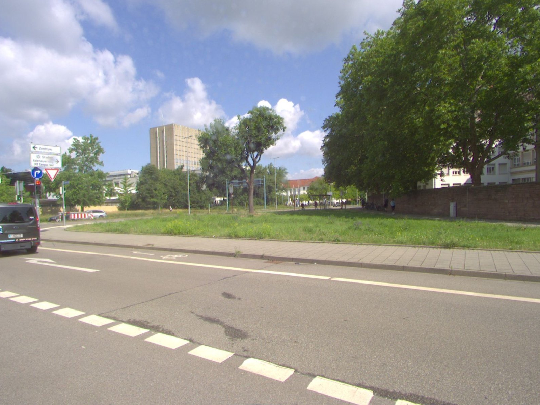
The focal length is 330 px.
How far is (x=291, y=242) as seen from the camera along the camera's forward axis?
42.0 ft

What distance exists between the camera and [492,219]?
2292cm

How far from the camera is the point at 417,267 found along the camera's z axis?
8.08 metres

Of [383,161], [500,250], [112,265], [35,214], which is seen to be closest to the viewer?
[112,265]

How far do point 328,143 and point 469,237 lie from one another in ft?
97.0

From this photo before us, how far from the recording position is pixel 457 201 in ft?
87.5

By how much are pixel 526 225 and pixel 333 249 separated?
1194cm

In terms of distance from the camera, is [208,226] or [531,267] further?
[208,226]

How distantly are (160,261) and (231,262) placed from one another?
2.18 m

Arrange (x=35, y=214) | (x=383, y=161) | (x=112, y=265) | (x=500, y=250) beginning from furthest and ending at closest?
(x=383, y=161) > (x=35, y=214) > (x=500, y=250) > (x=112, y=265)

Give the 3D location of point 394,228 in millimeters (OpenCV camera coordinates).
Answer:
(6168, 1267, 16706)

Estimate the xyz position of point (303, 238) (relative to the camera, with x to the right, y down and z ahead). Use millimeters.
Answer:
(1305, 1358, 13009)

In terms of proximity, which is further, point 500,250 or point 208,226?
point 208,226

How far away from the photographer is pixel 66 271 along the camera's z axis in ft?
26.2

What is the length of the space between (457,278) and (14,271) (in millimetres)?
10566

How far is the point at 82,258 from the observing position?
34.1 ft

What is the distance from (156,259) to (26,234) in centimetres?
509

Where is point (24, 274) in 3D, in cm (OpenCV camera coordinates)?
(-586, 166, 765)

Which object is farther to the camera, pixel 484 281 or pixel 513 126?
pixel 513 126

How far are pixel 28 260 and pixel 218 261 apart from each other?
5900 millimetres

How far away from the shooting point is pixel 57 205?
66.8 metres

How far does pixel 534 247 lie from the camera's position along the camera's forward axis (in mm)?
9510

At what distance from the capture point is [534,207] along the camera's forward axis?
777 inches
